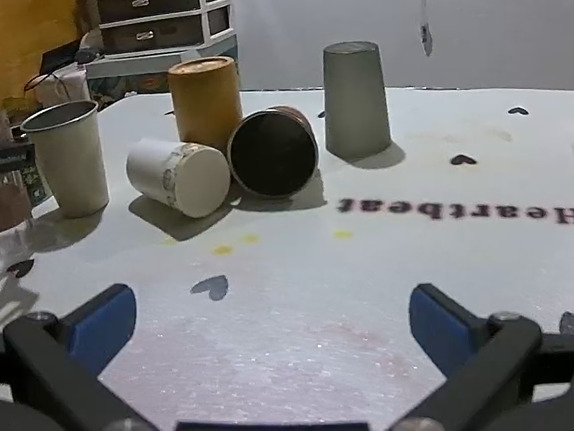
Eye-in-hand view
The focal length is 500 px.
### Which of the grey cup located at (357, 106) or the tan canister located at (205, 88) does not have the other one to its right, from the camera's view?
The grey cup.

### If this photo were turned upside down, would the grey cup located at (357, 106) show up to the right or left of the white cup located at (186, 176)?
Left.

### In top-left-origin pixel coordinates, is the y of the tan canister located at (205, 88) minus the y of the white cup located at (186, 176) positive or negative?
Negative.

